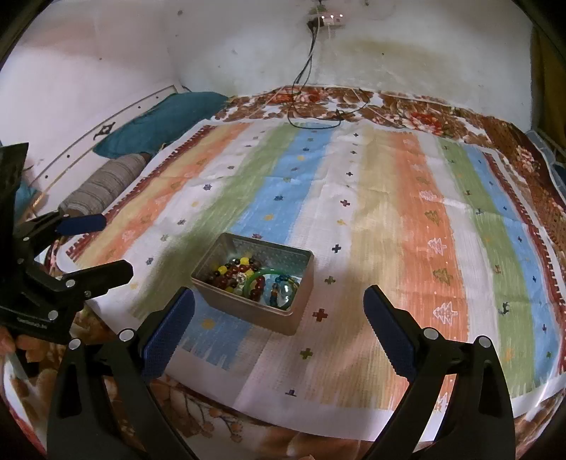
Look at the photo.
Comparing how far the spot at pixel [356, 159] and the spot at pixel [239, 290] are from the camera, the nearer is the spot at pixel [239, 290].
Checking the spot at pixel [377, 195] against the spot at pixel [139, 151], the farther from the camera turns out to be the spot at pixel [139, 151].
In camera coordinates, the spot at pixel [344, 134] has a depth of 63.6 cm.
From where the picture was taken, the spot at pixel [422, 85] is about 67.7 cm away.
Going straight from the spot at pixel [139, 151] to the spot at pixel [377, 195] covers 84.3 cm.
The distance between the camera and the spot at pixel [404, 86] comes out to 72.3 cm.
